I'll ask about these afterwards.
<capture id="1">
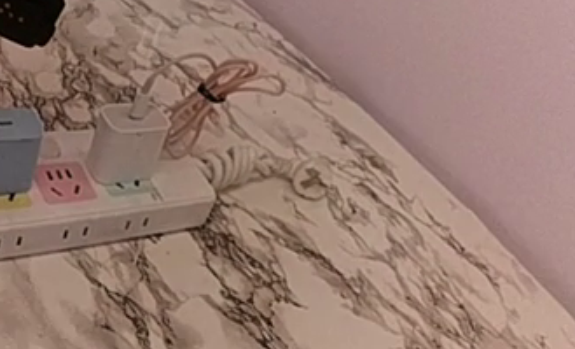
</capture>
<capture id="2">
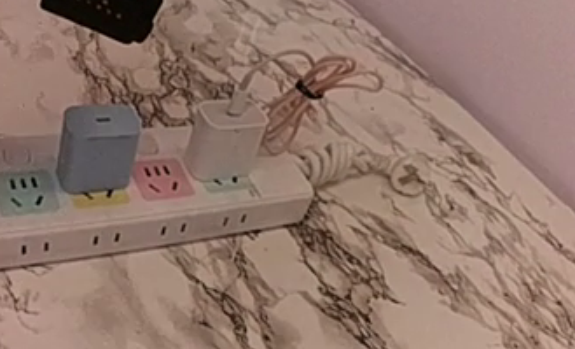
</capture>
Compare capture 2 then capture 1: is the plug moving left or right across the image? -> left
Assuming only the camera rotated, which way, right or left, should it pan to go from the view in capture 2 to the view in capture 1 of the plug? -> right
